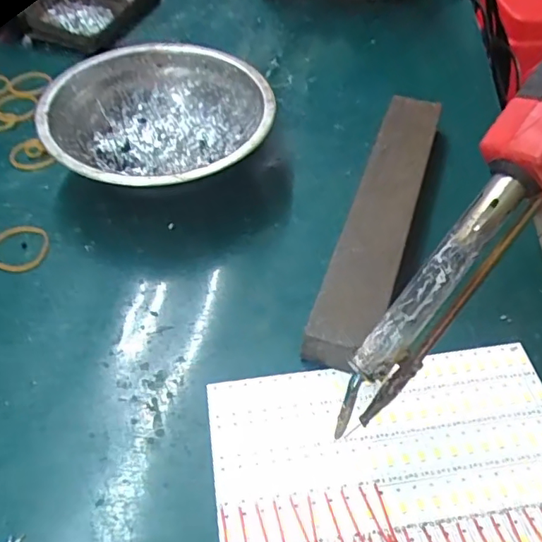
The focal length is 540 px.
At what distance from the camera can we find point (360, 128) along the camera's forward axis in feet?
1.14

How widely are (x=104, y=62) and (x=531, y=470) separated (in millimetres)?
311

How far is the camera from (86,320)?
252mm

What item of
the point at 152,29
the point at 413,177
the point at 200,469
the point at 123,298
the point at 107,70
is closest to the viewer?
the point at 200,469

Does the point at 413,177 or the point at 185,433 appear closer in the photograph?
the point at 185,433

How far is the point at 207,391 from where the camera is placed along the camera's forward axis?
0.23m

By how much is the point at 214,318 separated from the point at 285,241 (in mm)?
60

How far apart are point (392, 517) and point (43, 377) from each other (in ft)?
0.51

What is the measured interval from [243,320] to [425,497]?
107mm

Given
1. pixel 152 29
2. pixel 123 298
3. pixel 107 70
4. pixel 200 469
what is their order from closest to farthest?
pixel 200 469
pixel 123 298
pixel 107 70
pixel 152 29

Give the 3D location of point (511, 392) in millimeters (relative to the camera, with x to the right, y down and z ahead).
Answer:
(103, 52, 231)

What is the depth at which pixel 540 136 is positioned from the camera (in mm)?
172

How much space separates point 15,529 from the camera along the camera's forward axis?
0.639 feet

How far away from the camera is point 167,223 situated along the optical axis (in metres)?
0.29

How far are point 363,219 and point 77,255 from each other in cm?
14.8

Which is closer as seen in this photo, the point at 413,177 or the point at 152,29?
the point at 413,177

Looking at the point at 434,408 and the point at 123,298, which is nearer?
the point at 434,408

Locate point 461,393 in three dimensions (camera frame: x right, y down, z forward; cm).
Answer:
(8.1, 5.2, 23.0)

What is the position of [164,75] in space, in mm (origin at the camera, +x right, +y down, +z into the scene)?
(-68, -124, 342)

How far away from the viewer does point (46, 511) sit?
19.9 centimetres

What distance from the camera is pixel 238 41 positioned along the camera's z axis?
1.395ft

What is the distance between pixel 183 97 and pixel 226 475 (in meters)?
0.24

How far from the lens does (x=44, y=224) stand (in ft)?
0.96
